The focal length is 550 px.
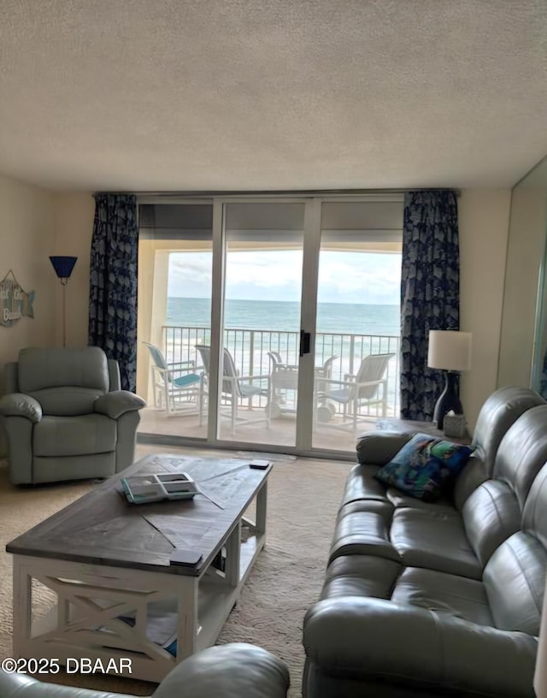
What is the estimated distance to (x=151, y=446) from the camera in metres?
5.05

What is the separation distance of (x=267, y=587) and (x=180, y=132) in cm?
246

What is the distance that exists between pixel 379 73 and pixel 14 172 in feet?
10.6

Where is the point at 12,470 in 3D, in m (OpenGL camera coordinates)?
(-1.78, -0.83, -3.71)

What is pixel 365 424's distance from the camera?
16.3ft

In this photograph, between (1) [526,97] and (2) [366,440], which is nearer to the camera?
(1) [526,97]

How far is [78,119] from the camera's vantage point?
291 centimetres

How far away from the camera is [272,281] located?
4938mm

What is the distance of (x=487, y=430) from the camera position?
2.65 metres

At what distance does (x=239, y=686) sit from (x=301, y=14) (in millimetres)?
1914

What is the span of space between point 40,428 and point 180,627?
230cm

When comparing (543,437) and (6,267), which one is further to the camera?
(6,267)

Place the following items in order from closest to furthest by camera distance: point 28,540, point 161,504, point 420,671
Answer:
point 420,671, point 28,540, point 161,504

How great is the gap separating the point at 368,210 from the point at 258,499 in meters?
2.76

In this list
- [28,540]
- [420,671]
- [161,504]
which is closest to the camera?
[420,671]

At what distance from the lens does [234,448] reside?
4984 mm

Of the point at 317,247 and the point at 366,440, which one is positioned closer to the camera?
the point at 366,440

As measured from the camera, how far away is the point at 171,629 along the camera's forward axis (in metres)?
2.15

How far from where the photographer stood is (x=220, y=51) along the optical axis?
2.08 metres

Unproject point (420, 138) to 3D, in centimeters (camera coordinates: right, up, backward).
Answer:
(83, 118, -307)

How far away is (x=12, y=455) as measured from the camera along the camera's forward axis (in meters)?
3.69

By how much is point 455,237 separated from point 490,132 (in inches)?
61.2

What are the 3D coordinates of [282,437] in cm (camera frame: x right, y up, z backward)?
(8, -82, -505)
